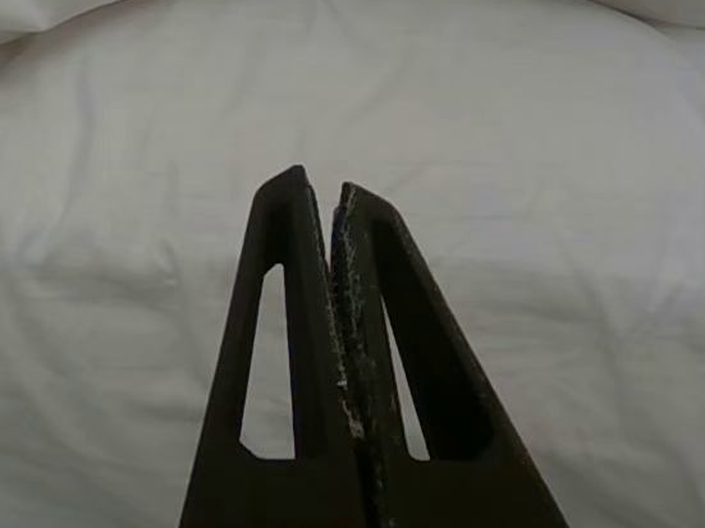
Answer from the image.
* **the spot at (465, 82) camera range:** 28.2 centimetres
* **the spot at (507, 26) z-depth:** 30.0 centimetres
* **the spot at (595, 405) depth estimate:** 27.3 centimetres
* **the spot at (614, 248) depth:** 26.3 centimetres
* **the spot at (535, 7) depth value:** 30.6 centimetres
